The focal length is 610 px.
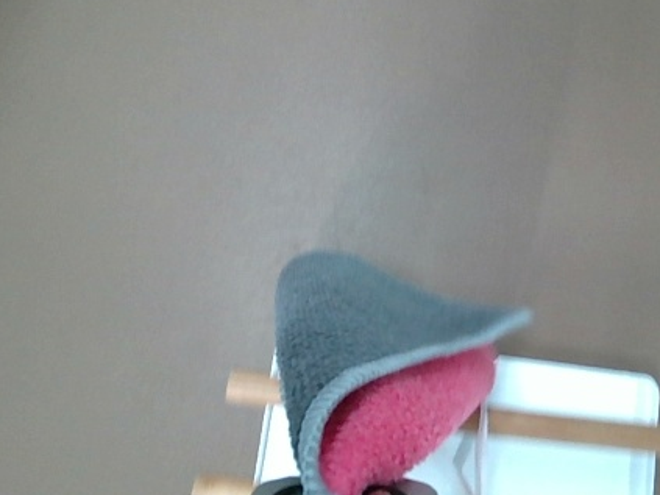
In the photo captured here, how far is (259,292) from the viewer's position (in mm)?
389

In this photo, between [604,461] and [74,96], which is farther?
[74,96]

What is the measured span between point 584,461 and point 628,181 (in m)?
0.176

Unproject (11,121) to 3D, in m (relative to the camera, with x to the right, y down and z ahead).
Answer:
(-0.212, -0.085, 0.423)

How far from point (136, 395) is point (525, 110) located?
12.06 inches

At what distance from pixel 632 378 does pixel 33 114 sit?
0.423m

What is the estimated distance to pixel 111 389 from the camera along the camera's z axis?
1.283 feet

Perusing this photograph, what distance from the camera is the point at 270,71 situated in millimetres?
409

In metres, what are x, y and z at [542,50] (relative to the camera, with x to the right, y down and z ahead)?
(0.143, -0.133, 0.390)

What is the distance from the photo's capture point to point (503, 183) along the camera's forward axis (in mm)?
381

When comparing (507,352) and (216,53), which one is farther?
(216,53)

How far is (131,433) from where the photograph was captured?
38.6 centimetres

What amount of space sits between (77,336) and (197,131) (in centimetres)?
15.0

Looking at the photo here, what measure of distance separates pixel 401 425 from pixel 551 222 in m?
0.273

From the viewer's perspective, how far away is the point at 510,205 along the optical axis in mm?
378

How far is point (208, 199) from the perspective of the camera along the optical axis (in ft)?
1.315

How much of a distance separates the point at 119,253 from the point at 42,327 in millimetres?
65

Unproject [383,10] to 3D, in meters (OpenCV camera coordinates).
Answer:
(0.036, -0.163, 0.406)

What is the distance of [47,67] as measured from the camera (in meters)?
0.426

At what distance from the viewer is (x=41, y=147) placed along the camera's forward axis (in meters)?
0.418

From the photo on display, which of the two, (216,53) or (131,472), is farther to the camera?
(216,53)

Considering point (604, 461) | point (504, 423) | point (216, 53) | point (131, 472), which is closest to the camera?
point (504, 423)

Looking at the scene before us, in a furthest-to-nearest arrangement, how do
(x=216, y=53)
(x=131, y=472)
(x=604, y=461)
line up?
(x=216, y=53) → (x=131, y=472) → (x=604, y=461)
